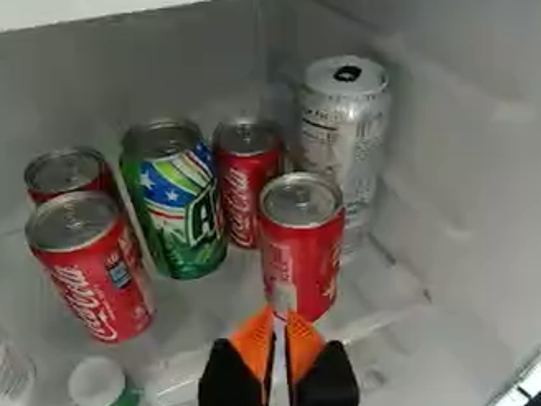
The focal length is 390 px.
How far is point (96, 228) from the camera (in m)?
0.23
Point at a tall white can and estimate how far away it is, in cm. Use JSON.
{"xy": [345, 137], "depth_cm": 25.3}
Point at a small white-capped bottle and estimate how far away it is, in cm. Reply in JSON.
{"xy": [103, 395], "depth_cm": 30.6}
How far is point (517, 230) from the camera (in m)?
0.23
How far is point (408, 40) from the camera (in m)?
0.24
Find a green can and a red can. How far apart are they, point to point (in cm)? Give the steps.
Green can: at (178, 210), depth ≈ 27.2 cm
Red can: at (301, 254), depth ≈ 25.0 cm
Difference across the image ≈ 8.9 cm
Depth difference = 27.2 - 25.0 = 2.2 cm
Distance = sqrt(difference across the image^2 + depth difference^2) = sqrt(8.9^2 + 2.2^2) = 9.2 cm
